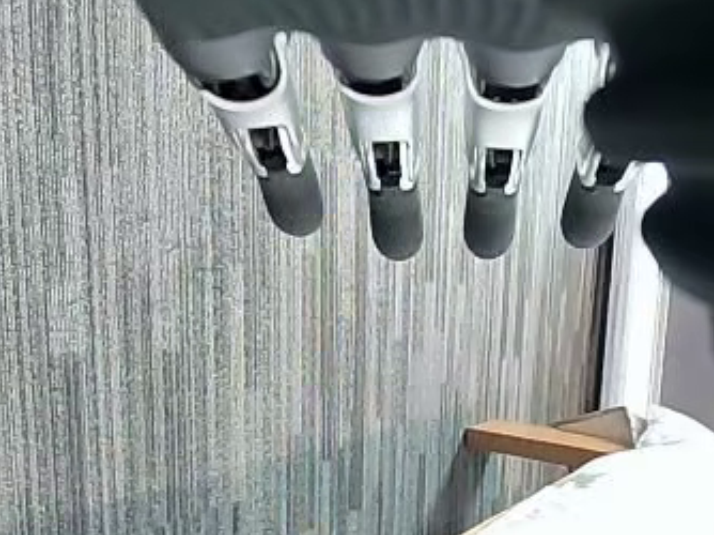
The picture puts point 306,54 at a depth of seventy-seven centimetres.
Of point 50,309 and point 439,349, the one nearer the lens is point 50,309.
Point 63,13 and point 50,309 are twenty-two centimetres apart.
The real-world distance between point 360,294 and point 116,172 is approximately thirty-one centimetres.
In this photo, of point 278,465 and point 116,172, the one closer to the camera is point 116,172.
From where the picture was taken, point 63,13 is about fifty-nine centimetres away.
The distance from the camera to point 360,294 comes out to eighty-four centimetres.
